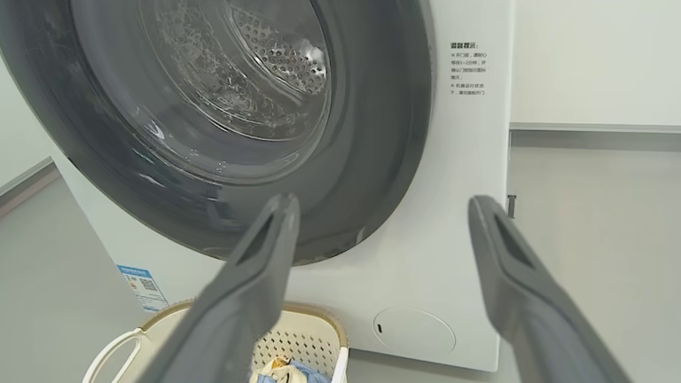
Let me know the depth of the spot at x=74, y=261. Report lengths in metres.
It's about 0.935 m away.
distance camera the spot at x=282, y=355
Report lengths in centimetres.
It's about 61.0 cm away.
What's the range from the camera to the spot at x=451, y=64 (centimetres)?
Its depth is about 34.2 cm.
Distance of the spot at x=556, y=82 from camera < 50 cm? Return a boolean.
False
